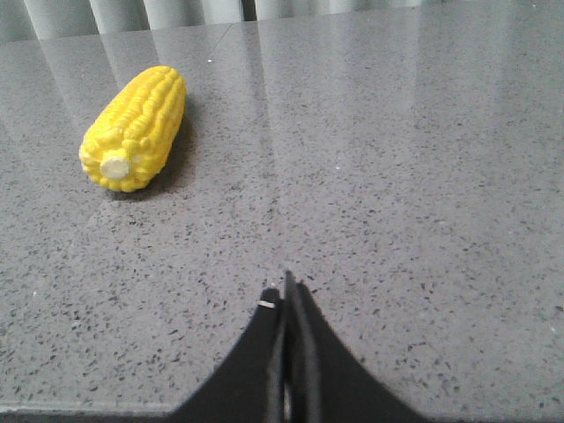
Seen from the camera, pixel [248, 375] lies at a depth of 74 millimetres.
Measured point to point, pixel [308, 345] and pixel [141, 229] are 182 millimetres apart.
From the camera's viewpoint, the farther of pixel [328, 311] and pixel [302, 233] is pixel [302, 233].
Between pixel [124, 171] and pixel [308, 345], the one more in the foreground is pixel [308, 345].
